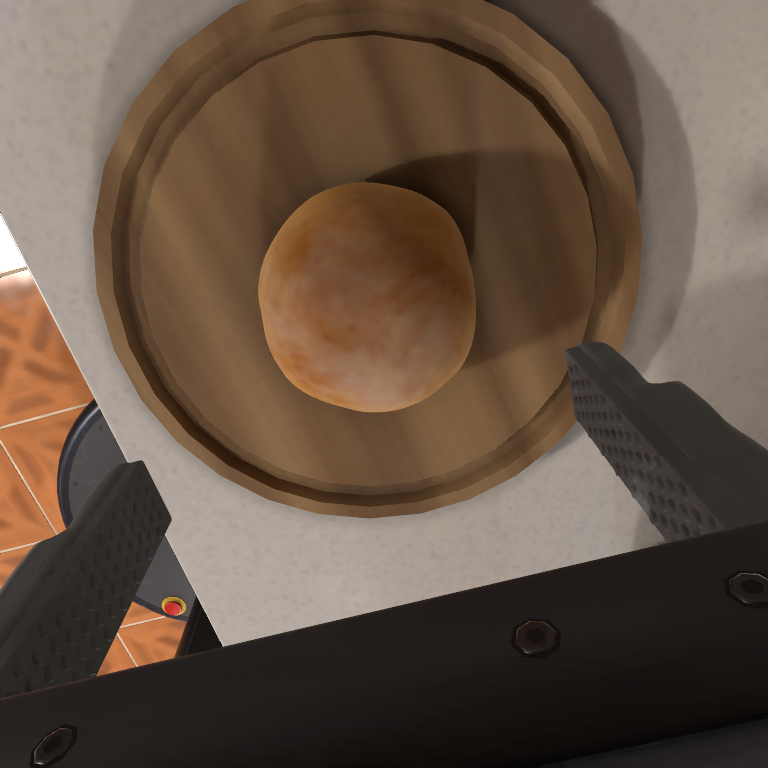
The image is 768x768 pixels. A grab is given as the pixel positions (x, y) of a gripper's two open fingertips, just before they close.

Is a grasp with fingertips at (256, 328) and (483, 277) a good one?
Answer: Yes

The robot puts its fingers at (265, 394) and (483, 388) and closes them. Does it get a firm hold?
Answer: No

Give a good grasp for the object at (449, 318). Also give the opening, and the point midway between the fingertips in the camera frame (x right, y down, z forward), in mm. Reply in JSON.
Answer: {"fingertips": [[252, 298], [487, 291]], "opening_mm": 90, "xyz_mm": [-5, -34, 229]}

